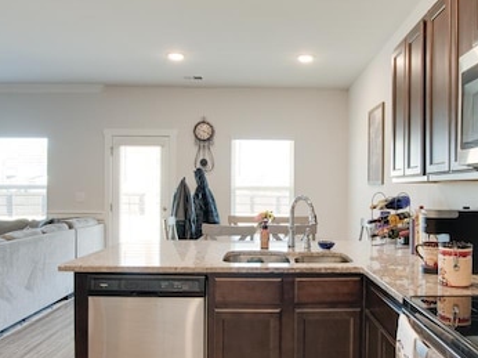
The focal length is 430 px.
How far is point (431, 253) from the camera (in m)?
2.053
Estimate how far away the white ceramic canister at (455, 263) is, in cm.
175.0
